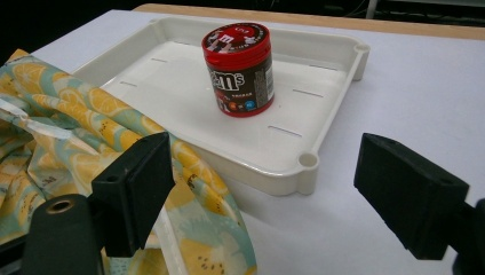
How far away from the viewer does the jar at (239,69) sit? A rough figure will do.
Maybe 22 centimetres.

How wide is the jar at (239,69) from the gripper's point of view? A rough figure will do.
That'd be about 6 centimetres.

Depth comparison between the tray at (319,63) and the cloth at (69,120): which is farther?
That would be the tray.

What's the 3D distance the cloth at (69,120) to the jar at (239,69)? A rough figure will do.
About 16 centimetres.

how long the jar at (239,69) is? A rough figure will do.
around 9 centimetres

